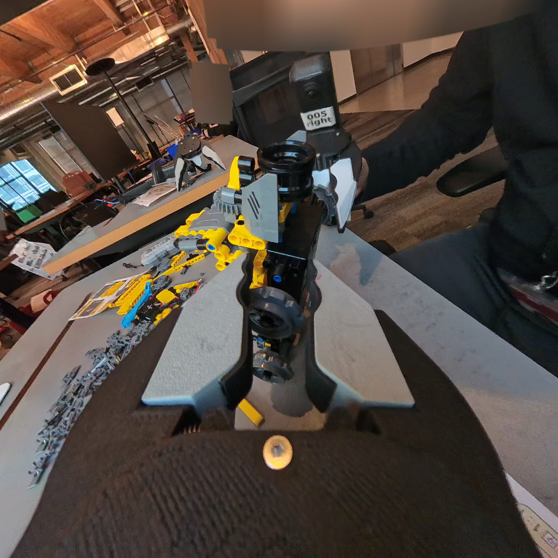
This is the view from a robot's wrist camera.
(1) Find the distance between the spot at pixel (195,544) and the camera.
Solution: ~3.8 cm
(2) Find the distance between the spot at pixel (306,199) and the camera.
Solution: ~17.5 cm
(3) Find the distance between the spot at pixel (306,284) and the camera.
Solution: ~13.8 cm
(4) Find the distance between the spot at pixel (415,87) and the camera.
Solution: ~390.3 cm
(5) Find the distance between the spot at pixel (9,436) and the camera.
Solution: ~32.4 cm
(6) Find the distance between the spot at pixel (556,536) and the camera.
Solution: ~11.1 cm
